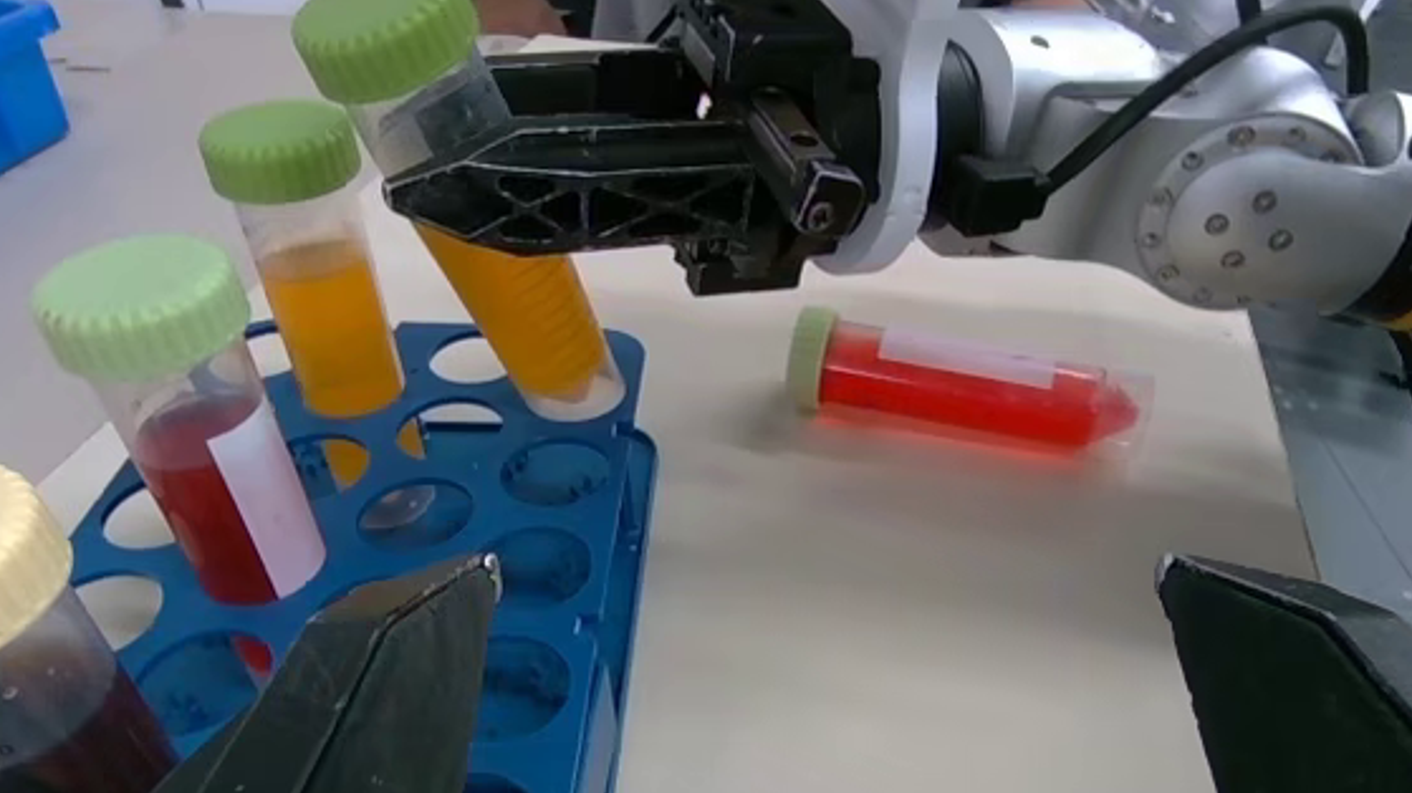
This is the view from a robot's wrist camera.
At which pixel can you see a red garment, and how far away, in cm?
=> I can't find the red garment in this picture.
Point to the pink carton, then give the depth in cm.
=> This image doesn't seem to have a pink carton in it.
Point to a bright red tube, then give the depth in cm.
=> (966, 387), 31.9 cm
